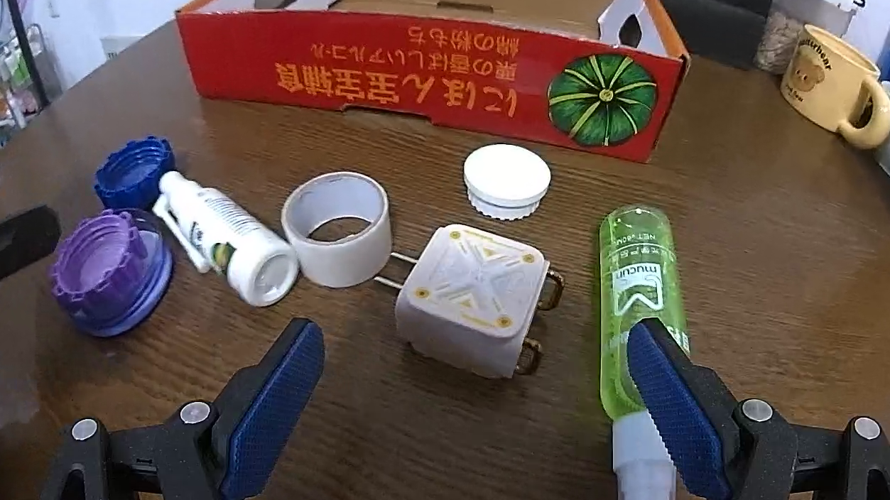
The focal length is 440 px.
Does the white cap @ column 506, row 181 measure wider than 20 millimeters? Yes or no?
Yes.
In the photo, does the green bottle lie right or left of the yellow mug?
Left.
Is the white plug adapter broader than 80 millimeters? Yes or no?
No.
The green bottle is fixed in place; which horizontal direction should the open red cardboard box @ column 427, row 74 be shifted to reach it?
Right.
